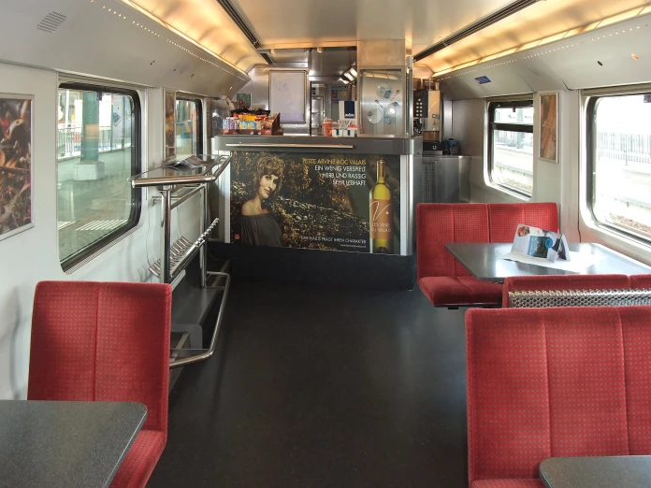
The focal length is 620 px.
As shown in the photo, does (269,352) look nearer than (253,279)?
Yes

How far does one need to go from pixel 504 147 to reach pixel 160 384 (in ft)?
18.8

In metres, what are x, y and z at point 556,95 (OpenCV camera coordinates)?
(1.80, -1.16, 4.82)

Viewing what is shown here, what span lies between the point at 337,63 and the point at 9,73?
545 cm

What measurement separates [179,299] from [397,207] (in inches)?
80.4

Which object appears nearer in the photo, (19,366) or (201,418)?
(19,366)

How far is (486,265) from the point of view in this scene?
3221 mm

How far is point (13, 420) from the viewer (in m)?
1.59

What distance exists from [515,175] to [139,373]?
541 cm

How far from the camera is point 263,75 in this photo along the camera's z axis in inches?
316

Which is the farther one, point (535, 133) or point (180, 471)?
point (535, 133)

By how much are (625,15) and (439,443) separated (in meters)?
2.56

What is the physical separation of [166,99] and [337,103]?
3.93 metres

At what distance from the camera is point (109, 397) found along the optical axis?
211 centimetres

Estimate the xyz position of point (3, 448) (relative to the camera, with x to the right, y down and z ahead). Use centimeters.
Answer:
(-77, 49, 146)

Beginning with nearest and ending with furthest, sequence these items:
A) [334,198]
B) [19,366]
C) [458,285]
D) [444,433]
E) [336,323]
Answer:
1. [19,366]
2. [444,433]
3. [458,285]
4. [336,323]
5. [334,198]

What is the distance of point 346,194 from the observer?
555 cm

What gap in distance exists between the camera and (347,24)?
5298mm

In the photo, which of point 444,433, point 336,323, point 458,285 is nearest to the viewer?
point 444,433

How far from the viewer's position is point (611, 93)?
4092 millimetres

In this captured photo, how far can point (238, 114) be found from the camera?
5984 mm

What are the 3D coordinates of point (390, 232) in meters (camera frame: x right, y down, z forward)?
(0.58, -0.10, 5.48)

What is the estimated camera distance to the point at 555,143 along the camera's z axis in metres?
4.93
